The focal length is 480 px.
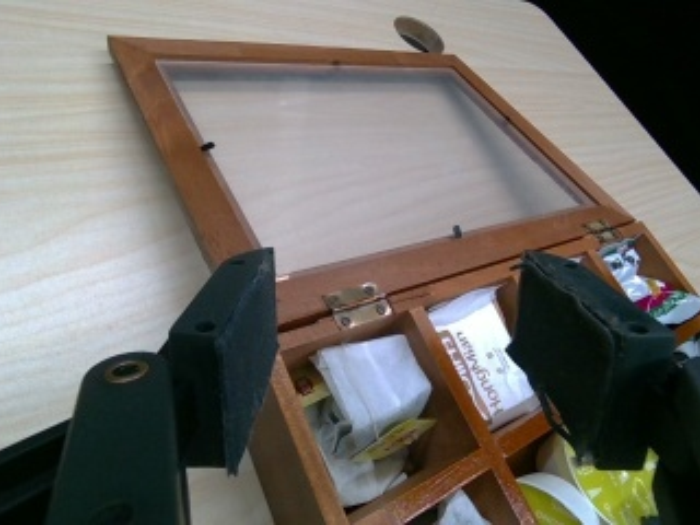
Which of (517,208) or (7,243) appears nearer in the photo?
(7,243)

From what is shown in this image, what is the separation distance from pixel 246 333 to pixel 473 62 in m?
0.417

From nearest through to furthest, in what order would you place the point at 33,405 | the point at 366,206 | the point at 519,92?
the point at 33,405, the point at 366,206, the point at 519,92

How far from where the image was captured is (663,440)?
0.224 feet

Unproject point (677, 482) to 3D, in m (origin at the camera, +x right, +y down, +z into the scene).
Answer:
(0.045, 0.030, 0.064)

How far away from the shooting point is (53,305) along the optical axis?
0.605 feet

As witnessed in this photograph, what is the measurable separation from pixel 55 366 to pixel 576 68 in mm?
552

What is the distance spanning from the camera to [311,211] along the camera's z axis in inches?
10.22

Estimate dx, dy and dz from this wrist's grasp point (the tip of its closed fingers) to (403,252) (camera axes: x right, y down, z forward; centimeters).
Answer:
(1.2, -1.2, 9.4)

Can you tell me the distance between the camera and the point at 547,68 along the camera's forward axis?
0.484 m

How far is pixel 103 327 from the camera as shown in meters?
0.188

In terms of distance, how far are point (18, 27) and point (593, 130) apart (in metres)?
0.456

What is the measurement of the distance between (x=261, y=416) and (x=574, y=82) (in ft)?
1.597

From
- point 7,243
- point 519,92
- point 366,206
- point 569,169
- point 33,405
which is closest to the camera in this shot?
point 33,405

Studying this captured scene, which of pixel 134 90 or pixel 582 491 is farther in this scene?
pixel 134 90

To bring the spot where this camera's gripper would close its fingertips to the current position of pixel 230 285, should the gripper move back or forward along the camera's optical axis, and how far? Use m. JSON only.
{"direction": "back", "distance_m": 0.028}

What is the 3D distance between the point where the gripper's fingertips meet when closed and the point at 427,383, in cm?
7.5

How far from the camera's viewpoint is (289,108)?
296mm

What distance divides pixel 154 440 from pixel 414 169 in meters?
0.278

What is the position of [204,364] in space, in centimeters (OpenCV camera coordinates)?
(-2.2, 1.5, 7.1)

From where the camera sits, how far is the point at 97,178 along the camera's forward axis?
219mm

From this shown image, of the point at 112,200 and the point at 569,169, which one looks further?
the point at 569,169

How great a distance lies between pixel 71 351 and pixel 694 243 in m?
0.479

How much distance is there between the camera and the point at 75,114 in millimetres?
232

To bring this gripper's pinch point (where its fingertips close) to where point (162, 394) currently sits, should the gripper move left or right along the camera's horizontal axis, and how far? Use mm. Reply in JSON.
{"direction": "left", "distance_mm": 36}

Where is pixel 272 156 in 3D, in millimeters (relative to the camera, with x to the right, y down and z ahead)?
(-44, -60, 269)

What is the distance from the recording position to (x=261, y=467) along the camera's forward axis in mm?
174
